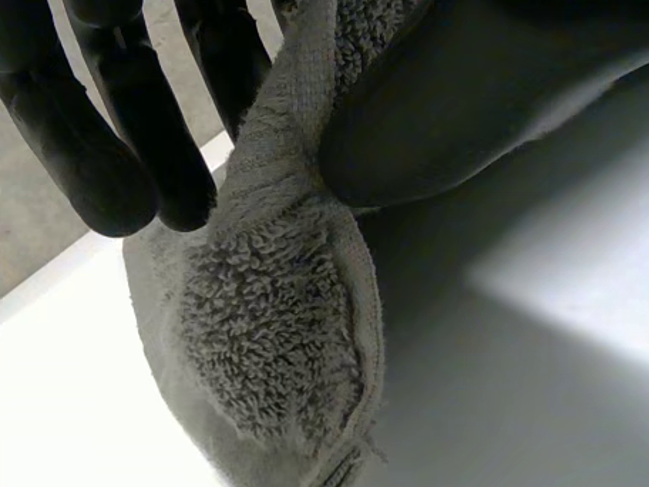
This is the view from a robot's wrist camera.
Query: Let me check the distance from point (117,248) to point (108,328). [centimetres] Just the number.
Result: 16.9
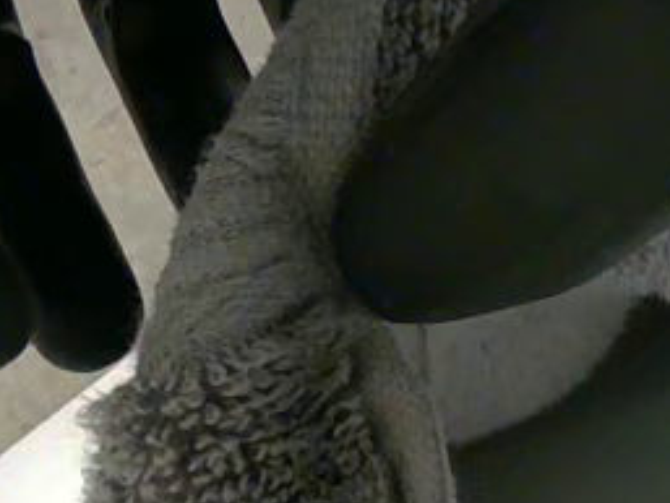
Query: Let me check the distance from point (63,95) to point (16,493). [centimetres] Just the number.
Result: 27.4
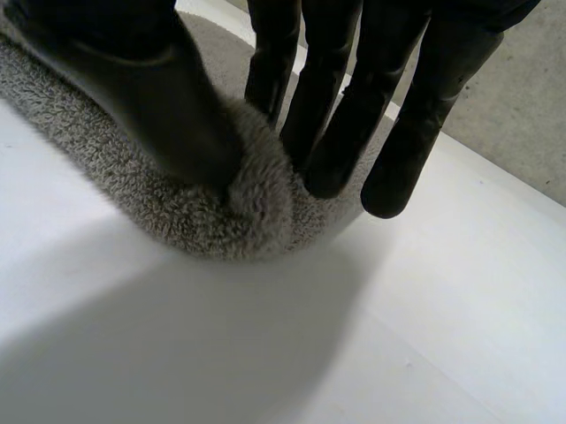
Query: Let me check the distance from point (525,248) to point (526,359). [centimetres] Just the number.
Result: 14.5
